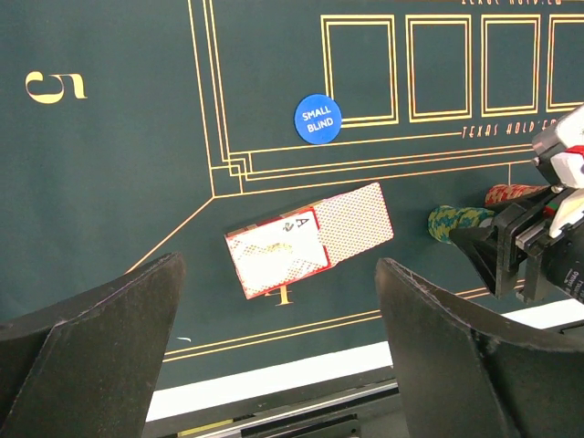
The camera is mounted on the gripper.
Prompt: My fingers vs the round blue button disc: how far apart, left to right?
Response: 0.03 metres to the right.

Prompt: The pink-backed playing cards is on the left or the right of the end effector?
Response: Right.

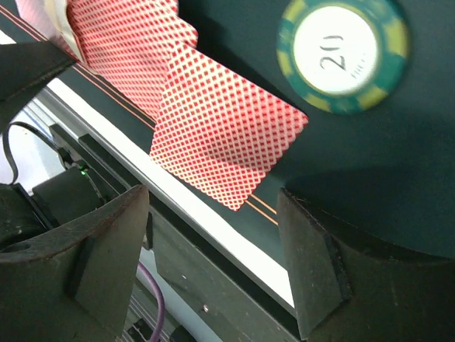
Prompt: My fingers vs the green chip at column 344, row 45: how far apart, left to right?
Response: 0.04 metres to the right.

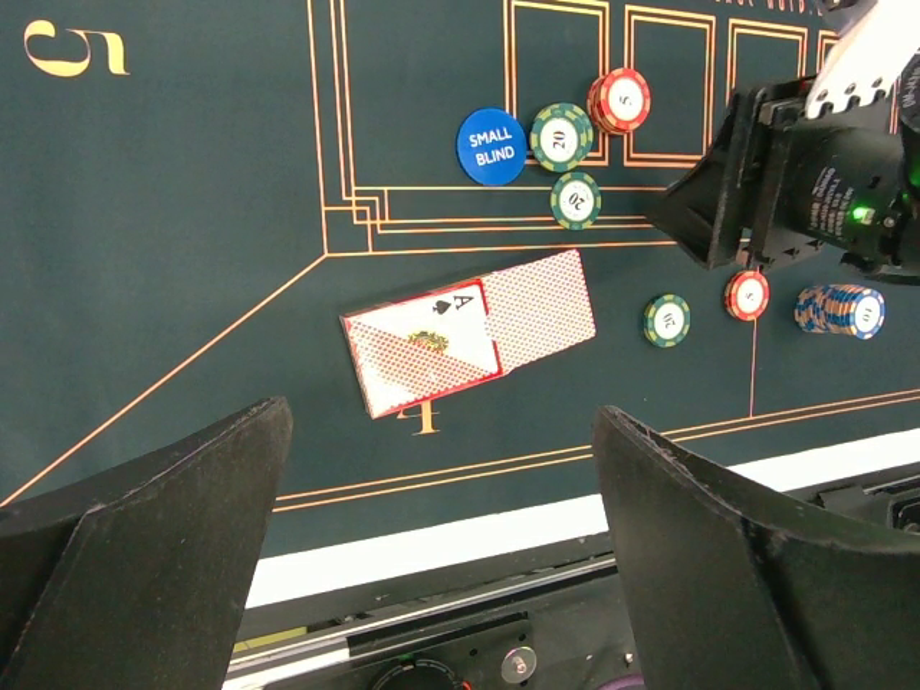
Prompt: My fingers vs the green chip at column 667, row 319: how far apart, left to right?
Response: 0.16 metres to the right.

